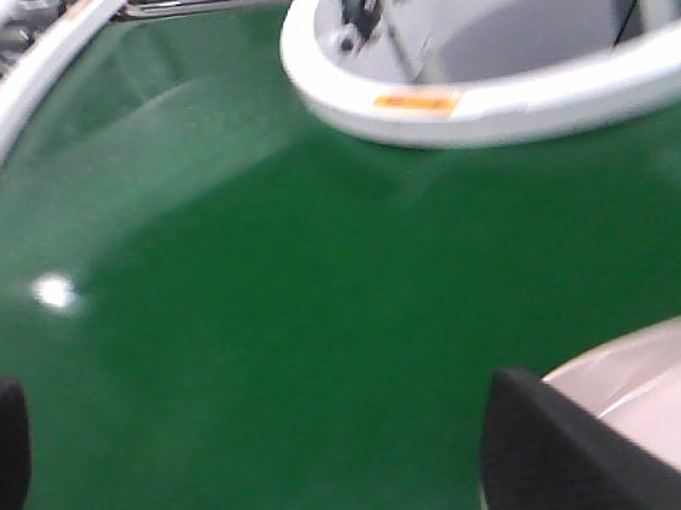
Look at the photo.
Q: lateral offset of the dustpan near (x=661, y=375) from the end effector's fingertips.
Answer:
Best guess: 23.0 centimeters right.
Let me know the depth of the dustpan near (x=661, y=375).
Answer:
Roughly 40.1 centimeters.
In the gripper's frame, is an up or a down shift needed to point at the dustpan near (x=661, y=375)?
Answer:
It's down.
